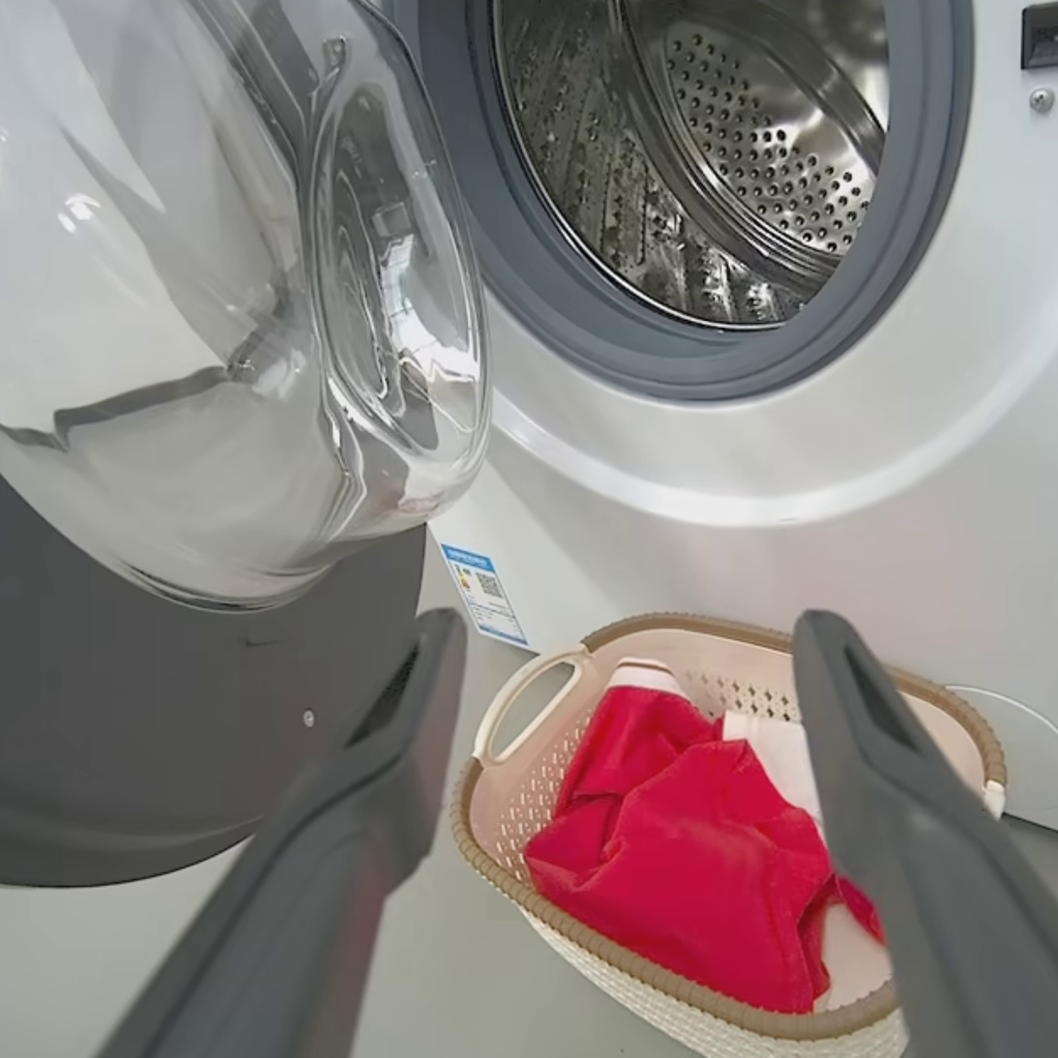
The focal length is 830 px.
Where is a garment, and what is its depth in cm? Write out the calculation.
Pixel: (675, 852)
Endpoints: (573, 757), (827, 972)
Size in the image = √((827 - 573)² + (972 - 757)²) = 333 px
True size ≈ 19.2 cm
Depth = focal length × true size / size in the image = 830 × 19.2 / 333 = 47.9 cm
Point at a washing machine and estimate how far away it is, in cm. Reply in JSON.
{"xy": [899, 147], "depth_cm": 34.9}
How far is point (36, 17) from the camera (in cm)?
23.4
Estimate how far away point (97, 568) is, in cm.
26.1
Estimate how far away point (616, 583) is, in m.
0.629
